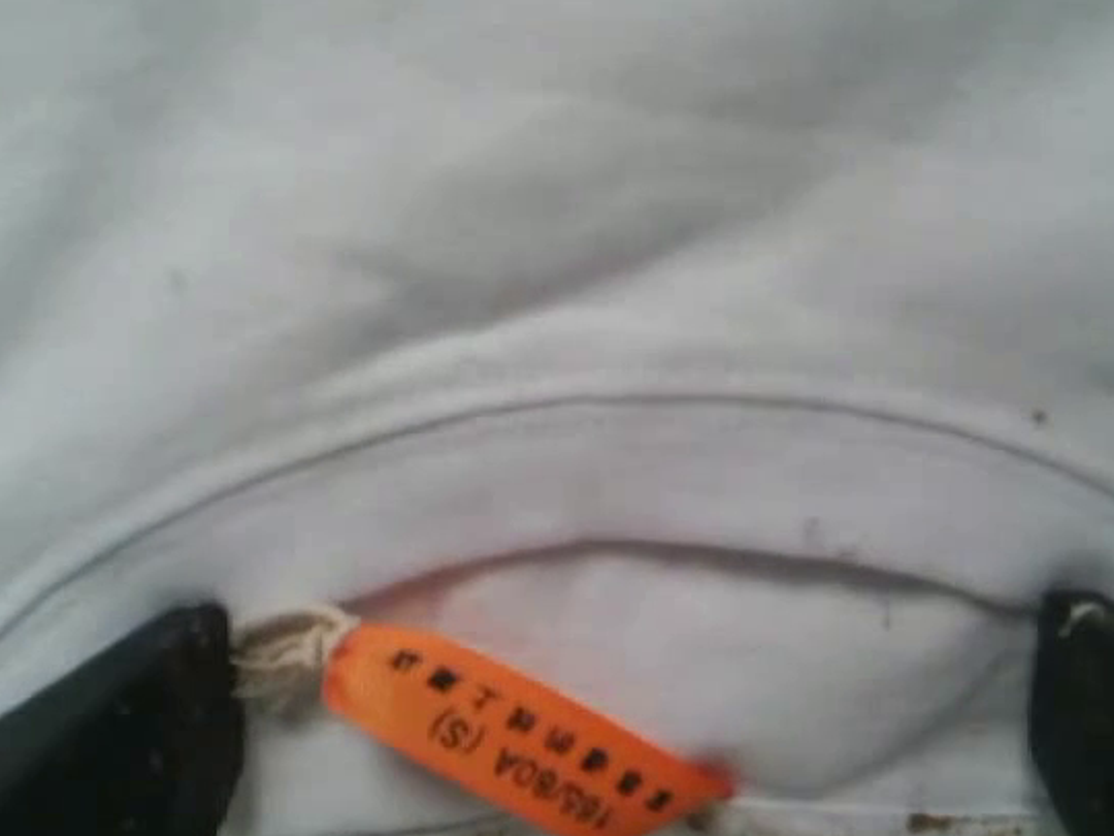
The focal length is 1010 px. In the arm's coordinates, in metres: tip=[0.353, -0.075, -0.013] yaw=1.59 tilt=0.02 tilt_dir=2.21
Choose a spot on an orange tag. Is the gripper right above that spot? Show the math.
Orange tag: pixel (512, 735)
Spot straight below the gripper: (634, 669)
Offset right in the picture ≈ -0.013 m
Offset up in the picture ≈ -0.001 m
Picture right, in the arm's axes = (cos(yaw), sin(yaw)) = (cos(1.59), sin(1.59)) = (-0.019, 1.000)
Picture up, in the arm's axes = (-sin(yaw), cos(yaw)) = (-1.000, -0.019)
Move = offset right × picture right + offset up × picture up = -0.013 × (-0.019, 1.000) + (-0.001) × (-1.000, -0.019) = (0.001, -0.013) m
Goal = tip + move = (0.353, -0.075) + (0.001, -0.013) = (0.354, -0.088) m
Length of the move = √(0.001² + (-0.013)²) = 0.013 m
Lined up (within 0.02 m)? 0.013 < 0.02, so yes
